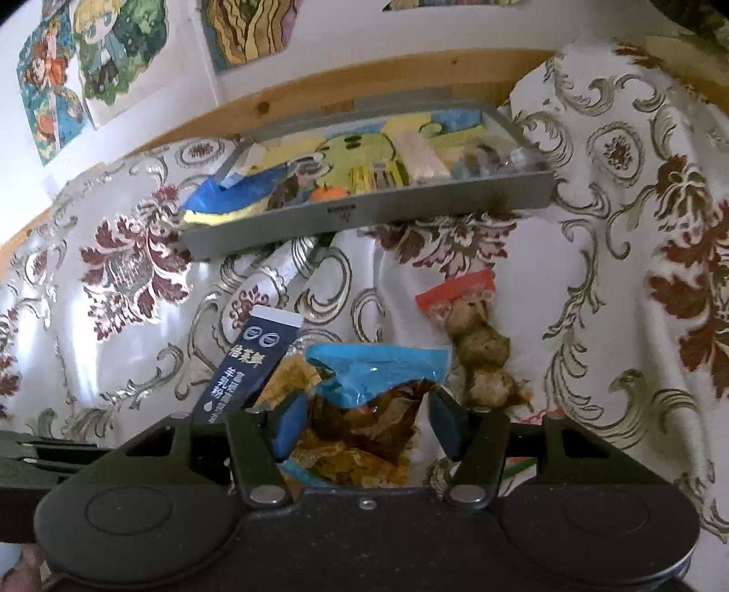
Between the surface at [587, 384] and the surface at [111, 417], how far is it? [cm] Around 37.9 cm, point to point.
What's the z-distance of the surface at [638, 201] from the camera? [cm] I'd say 20.2 cm.
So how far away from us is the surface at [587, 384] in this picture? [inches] Estimated at 7.1 in.
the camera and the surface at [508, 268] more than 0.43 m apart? No.
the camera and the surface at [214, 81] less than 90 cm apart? Yes.
